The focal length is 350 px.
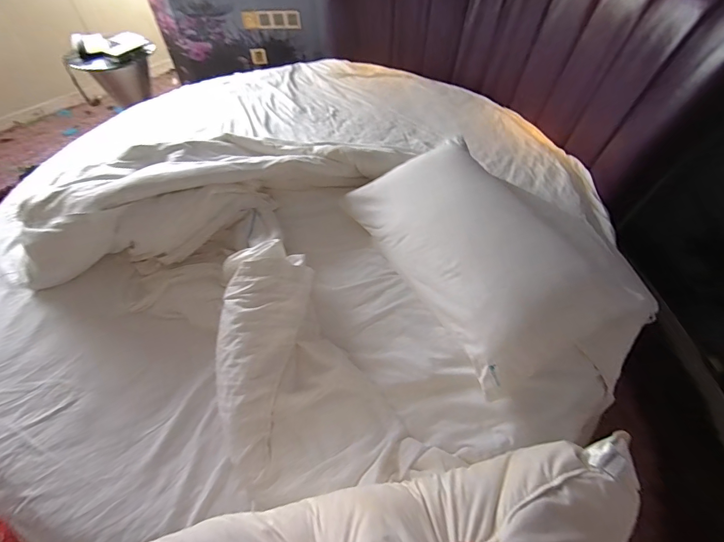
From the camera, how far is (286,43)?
7.154ft

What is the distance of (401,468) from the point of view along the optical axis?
736 mm

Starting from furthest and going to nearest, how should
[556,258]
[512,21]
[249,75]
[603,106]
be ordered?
[249,75] → [512,21] → [603,106] → [556,258]

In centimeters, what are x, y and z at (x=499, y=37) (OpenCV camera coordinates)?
(59.3, -100.9, 152.6)

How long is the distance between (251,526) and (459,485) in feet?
0.987

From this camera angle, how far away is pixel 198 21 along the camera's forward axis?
204.3 centimetres

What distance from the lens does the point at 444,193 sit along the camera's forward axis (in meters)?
1.013

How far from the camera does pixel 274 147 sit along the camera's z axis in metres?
1.251

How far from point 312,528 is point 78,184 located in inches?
44.00

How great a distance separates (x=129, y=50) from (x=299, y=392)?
236.9 centimetres

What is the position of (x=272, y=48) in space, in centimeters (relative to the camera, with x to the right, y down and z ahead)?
(-57.3, -141.5, 221.2)

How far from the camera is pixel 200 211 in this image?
1.036 m

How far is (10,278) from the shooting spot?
1051 millimetres

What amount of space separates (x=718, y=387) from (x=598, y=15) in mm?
1510

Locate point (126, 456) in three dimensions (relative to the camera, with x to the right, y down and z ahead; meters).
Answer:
(-0.528, 0.416, 0.775)

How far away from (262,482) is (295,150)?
1004 mm

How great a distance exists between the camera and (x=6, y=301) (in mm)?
1002

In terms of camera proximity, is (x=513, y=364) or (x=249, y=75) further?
(x=249, y=75)

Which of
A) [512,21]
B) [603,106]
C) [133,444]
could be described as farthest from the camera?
[512,21]

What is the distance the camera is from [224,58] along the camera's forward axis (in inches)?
87.95

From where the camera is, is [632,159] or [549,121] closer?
[632,159]

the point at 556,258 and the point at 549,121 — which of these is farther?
the point at 549,121

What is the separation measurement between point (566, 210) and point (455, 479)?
110.7cm
